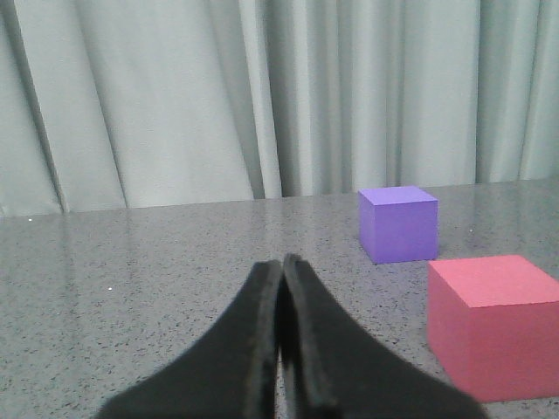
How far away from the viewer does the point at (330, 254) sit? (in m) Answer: 0.443
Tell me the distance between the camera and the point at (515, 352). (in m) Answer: 0.227
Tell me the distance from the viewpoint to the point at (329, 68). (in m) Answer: 0.657
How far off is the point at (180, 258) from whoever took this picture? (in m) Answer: 0.459
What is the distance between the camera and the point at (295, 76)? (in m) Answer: 0.647
